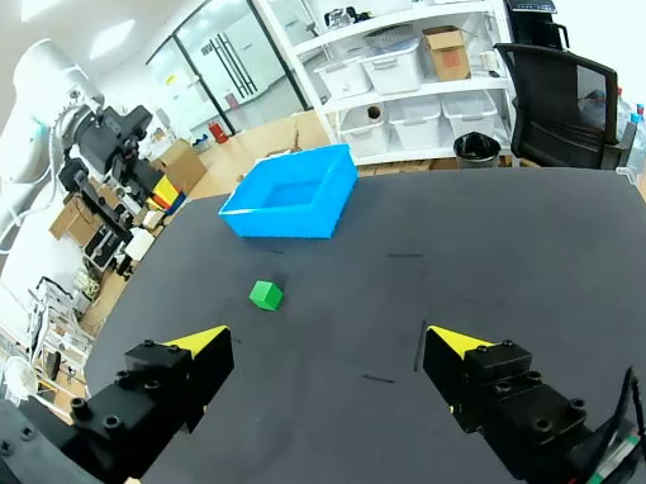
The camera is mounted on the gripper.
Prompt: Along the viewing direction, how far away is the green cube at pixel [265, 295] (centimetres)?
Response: 35.3 cm

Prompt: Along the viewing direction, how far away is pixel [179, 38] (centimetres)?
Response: 284.4 cm

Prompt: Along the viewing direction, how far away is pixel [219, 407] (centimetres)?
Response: 29.2 cm

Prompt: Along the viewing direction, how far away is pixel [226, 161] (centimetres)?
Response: 317.3 cm

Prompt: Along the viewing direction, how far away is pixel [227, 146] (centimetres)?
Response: 368.0 cm

